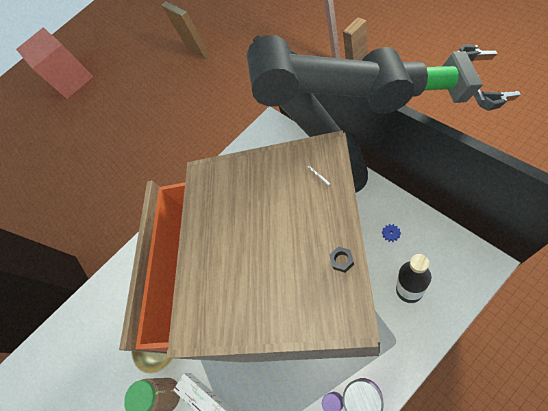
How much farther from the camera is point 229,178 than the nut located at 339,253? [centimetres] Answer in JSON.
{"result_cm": 13.4}

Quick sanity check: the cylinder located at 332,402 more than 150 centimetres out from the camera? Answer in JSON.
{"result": false}

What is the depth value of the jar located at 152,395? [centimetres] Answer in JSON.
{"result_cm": 71.4}

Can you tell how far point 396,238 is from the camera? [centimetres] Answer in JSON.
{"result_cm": 81.7}

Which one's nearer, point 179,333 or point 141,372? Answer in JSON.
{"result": "point 179,333"}

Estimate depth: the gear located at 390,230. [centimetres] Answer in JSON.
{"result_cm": 83.1}

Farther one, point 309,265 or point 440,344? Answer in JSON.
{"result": "point 440,344"}

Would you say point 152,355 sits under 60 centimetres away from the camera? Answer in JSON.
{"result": false}

